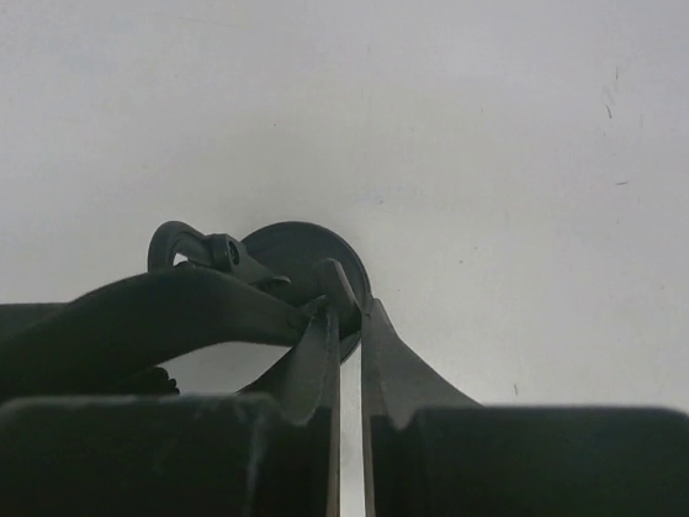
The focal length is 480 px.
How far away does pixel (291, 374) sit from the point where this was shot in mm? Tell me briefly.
Maybe 91 mm.

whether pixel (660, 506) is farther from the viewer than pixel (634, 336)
No.

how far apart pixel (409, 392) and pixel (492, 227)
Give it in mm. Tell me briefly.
Best guess: 324 mm.

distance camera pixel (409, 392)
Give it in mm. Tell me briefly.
Maybe 81 mm.

